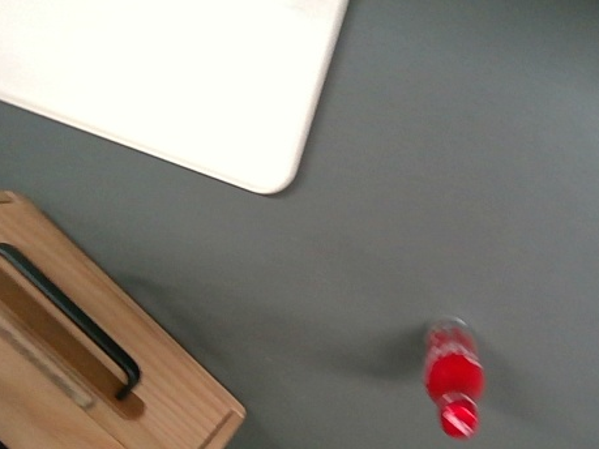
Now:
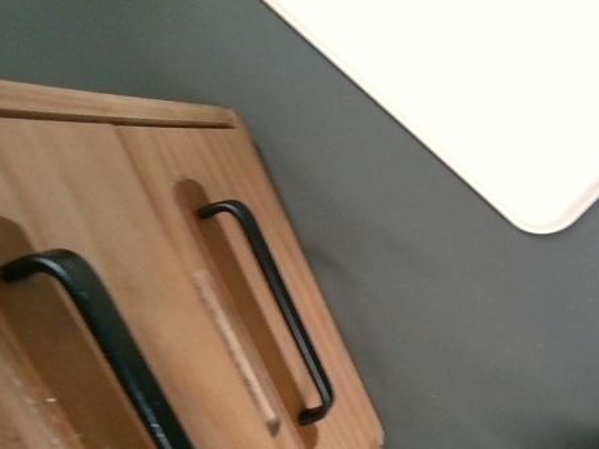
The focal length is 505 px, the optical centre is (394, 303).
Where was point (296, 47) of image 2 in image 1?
[40, 125]
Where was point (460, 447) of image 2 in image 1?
[309, 393]
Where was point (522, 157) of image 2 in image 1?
[237, 140]
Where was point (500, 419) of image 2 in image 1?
[327, 355]
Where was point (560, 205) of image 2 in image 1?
[282, 164]
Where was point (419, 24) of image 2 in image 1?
[119, 73]
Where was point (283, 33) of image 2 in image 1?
[26, 118]
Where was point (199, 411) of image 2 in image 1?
out of view
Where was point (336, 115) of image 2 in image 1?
[92, 164]
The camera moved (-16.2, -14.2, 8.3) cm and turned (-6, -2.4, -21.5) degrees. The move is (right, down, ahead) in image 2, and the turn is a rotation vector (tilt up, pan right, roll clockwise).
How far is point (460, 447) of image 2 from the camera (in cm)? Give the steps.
In image 1: (309, 393)
Lens distortion: small
Without the rotation = (309, 393) rotated by (6, 2.4, 21.5) degrees = (314, 307)
Parallax in x = 314 - 460 = -146 px
Pixels from centre = 314 - 394 = -80 px
Depth = (focal length * move right - pixels from centre * move ahead) / parallax = (505 * (-16.2) - (-80) * 8.3) / (-146) = (-8181 - (-664)) / (-146) = -7517 / (-146) = 51.5 cm
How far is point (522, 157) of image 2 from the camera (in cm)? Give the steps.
In image 1: (237, 140)
Lens distortion: small
Without the rotation = (237, 140) rotated by (6, 2.4, 21.5) degrees = (336, 38)
Parallax in x = 336 - 522 = -186 px
Pixels from centre = 336 - 394 = -58 px
Depth = (focal length * move right - pixels from centre * move ahead) / parallax = (505 * (-16.2) - (-58) * 8.3) / (-186) = (-8181 - (-481.4)) / (-186) = -7699.6 / (-186) = 41.4 cm
